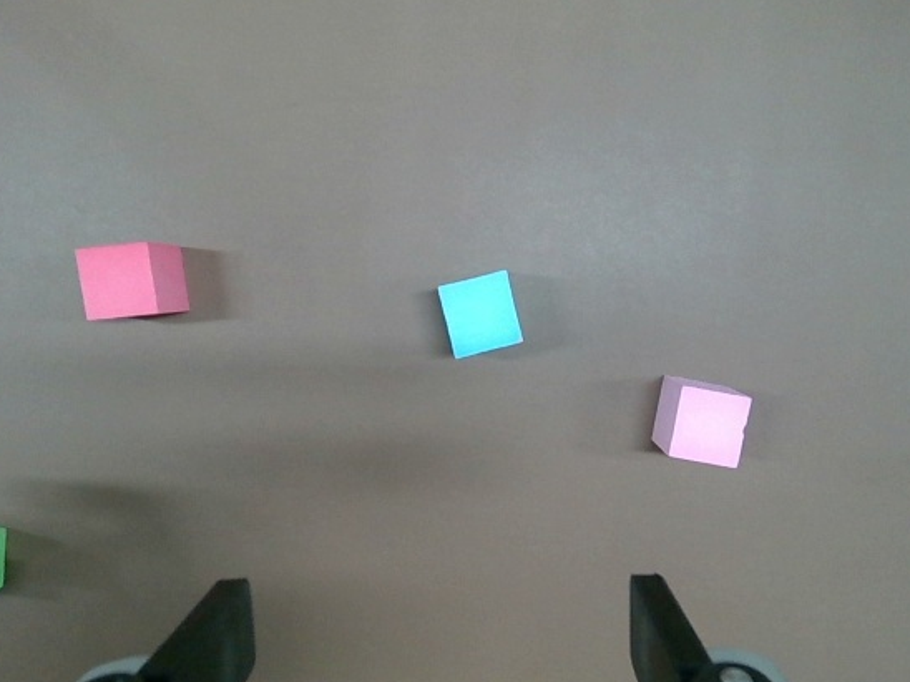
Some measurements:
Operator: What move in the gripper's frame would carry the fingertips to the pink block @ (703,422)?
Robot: In the end effector's own frame, reaching the pink block @ (703,422) takes a move of 19.5 centimeters to the right, 4.2 centimeters down and 36.5 centimeters forward.
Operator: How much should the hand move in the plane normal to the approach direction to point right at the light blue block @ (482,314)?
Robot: The gripper should go 1.2 centimeters to the right and 4.7 centimeters up.
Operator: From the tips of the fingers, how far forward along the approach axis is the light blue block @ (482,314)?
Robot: Approx. 36.7 centimeters.
